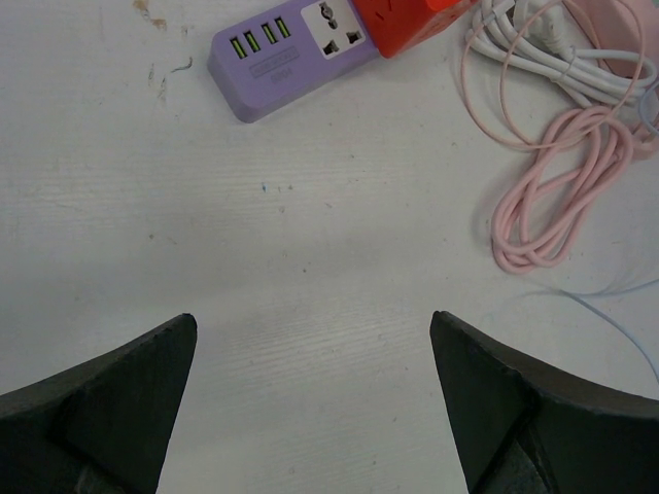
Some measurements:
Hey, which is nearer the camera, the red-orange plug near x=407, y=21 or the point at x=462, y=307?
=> The red-orange plug near x=407, y=21 is nearer the lens.
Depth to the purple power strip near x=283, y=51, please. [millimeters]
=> I'd say 240 mm.
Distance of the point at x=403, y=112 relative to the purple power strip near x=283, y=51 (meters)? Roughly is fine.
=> Roughly 0.10 m.
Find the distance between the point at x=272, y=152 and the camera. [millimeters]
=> Close to 271 mm.
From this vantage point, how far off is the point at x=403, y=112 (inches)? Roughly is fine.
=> I'd say 12 in.
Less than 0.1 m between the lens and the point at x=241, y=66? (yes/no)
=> no
